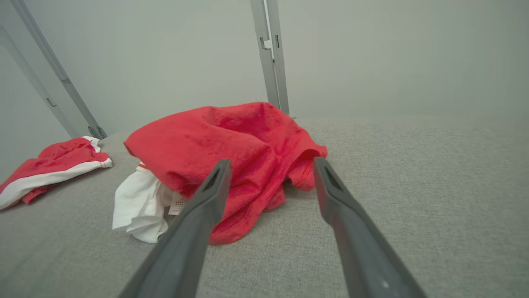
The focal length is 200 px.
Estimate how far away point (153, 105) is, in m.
0.899
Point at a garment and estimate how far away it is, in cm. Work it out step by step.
Pixel: (215, 141)
Edge pixels: (191, 109), (278, 206)
Size in the image = √((278 − 191)² + (206 − 109)²) = 130 px
Physical size ≈ 14.8 cm
Distance from the camera = focal length × physical size ÷ size in the image = 200 × 14.8 ÷ 130 = 22.8 cm
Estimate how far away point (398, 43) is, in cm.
53.5
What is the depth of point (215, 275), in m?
0.182
